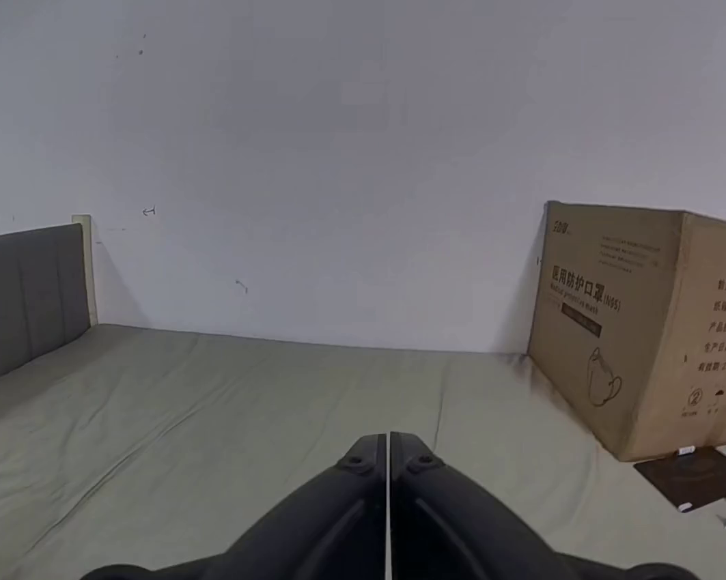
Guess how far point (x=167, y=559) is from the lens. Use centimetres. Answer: ~38.1 centimetres
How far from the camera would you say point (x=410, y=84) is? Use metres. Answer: ~1.009 metres
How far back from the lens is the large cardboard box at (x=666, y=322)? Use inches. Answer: ~21.3 inches
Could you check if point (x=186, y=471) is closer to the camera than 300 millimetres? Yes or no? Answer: No
